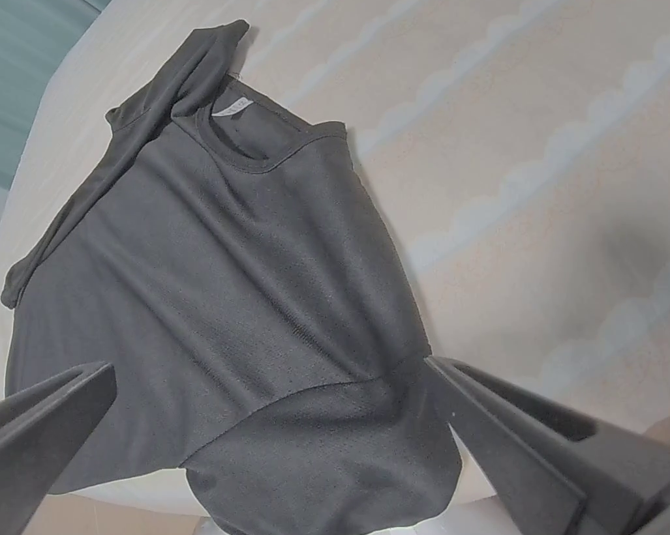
pixel (x=2, y=242) depth estimate: 61.2 cm
extra camera distance pixel (x=35, y=82) compared to pixel (x=485, y=132): 101.3 cm
pixel (x=410, y=278) range from camera: 16.8 cm
pixel (x=455, y=459) or pixel (x=163, y=79) farther away: pixel (x=163, y=79)
range to pixel (x=189, y=324): 21.7 cm
est. distance pixel (x=2, y=242) to pixel (x=455, y=459): 102.5 cm
